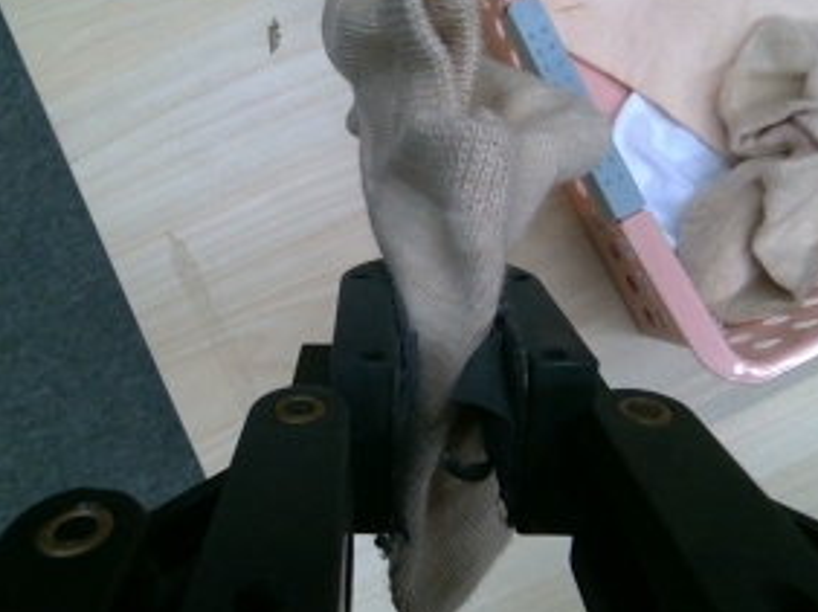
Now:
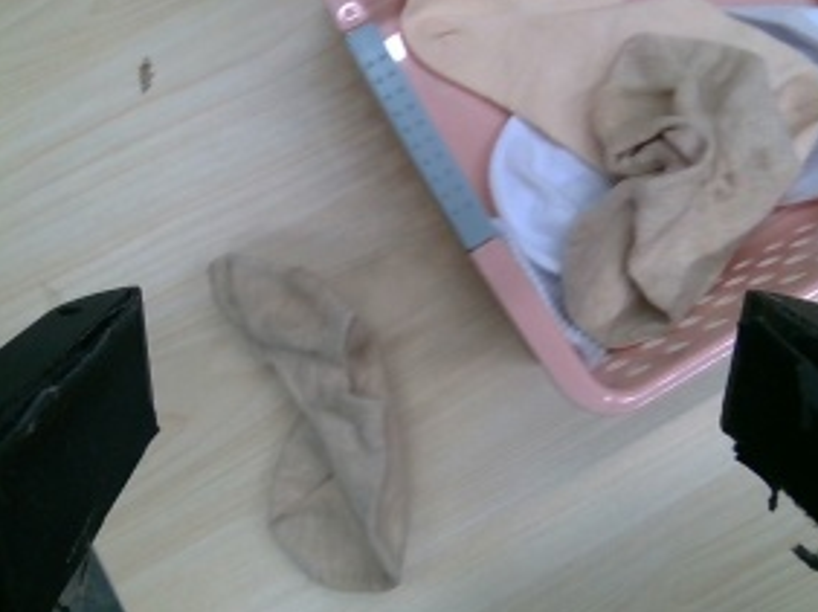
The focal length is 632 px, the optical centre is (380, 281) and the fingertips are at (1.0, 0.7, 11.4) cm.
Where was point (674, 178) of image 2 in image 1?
[808, 161]
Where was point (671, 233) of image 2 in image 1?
[797, 215]
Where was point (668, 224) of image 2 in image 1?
[797, 206]
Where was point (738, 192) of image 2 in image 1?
out of view
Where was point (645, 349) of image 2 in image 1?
[766, 325]
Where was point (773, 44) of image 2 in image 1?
out of view
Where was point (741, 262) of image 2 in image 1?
out of view
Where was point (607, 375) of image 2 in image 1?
[733, 346]
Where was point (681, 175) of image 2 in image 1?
[815, 158]
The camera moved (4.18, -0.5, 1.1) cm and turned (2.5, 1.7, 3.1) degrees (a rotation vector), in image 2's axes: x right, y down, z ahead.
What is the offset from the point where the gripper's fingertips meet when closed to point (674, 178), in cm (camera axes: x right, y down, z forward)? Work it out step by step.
Same point in image 1: (808, 161)
Lens distortion: small
Without the rotation = (808, 161) rotated by (-2.5, -1.7, -3.1) degrees = (772, 170)
Parallax in x = 772 − 674 = 98 px
Pixels from centre = 772 − 380 = 392 px
Depth = (focal length × move right − pixels from centre × move ahead) / parallax = (632 × 4.18 − 392 × 1.1) / 98 = (2641.76 − 431.2) / 98 = 2210.56 / 98 = 22.6 cm
Right of the camera = (x − centre x) × depth / focal length = (674 − 380) × 22.6 / 632 = 10.5 cm
Down from the camera = (y − centre y) × depth / focal length = (178 − 281) × 22.6 / 632 = -3.7 cm
From the fingertips = (right, down, depth) − fingertips = (10.5, -3.7, 22.6) − (1.0, 0.7, 11.4) = (9.5, -4.4, 11.2) cm
Would closing now pinch that exact spot? no
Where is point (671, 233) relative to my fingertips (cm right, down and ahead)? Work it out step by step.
Same point in image 1: (797, 215)
Lens distortion: small
Without the rotation = (797, 215) rotated by (-2.5, -1.7, -3.1) degrees = (766, 222)
Parallax in x = 766 − 671 = 95 px
Pixels from centre = 766 − 380 = 386 px
Depth = (focal length × move right − pixels from centre × move ahead) / parallax = (632 × 4.18 − 386 × 1.1) / 95 = (2641.76 − 424.6) / 95 = 2217.16 / 95 = 23.3 cm
Right of the camera = (x − centre x) × depth / focal length = (671 − 380) × 23.3 / 632 = 10.7 cm
Down from the camera = (y − centre y) × depth / focal length = (233 − 281) × 23.3 / 632 = -1.8 cm
From the fingertips = (right, down, depth) − fingertips = (10.7, -1.8, 23.3) − (1.0, 0.7, 11.4) = (9.7, -2.5, 11.9) cm
Would closing now pinch that exact spot? no
